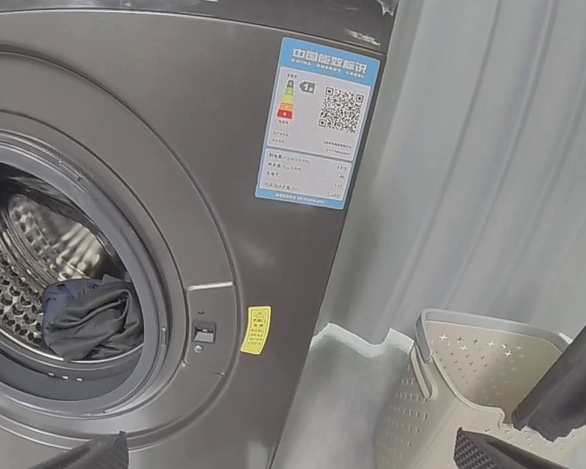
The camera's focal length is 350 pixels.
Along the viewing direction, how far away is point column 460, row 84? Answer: 29.8 inches.
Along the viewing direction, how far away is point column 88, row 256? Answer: 22.9 inches.
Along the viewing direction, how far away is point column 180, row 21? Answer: 7.8 inches.
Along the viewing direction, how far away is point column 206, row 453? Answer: 14.9 inches.
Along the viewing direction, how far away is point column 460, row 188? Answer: 35.9 inches.
